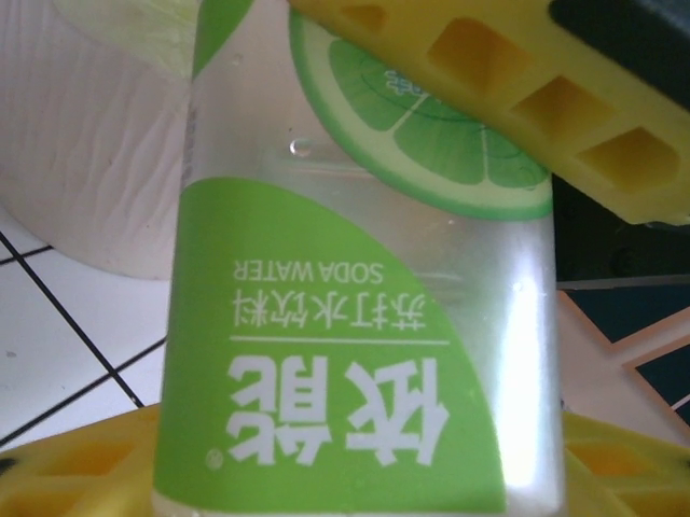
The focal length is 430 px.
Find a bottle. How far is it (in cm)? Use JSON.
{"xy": [360, 358], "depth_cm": 5.6}
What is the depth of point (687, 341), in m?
0.531
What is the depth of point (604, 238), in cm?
9.7
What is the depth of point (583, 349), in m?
0.592
